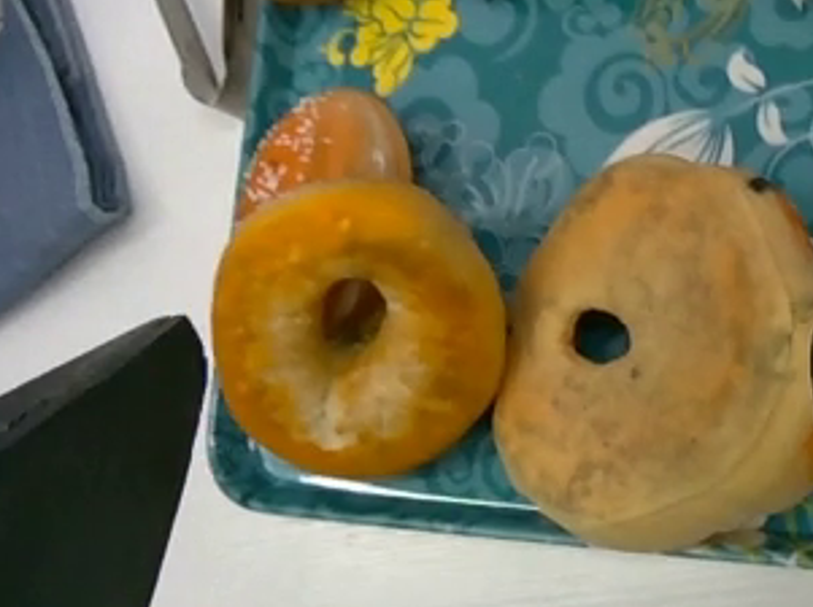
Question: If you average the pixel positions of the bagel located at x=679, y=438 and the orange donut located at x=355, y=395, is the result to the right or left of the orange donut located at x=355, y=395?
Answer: right

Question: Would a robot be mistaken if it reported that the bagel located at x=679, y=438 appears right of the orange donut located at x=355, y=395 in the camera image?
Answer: no

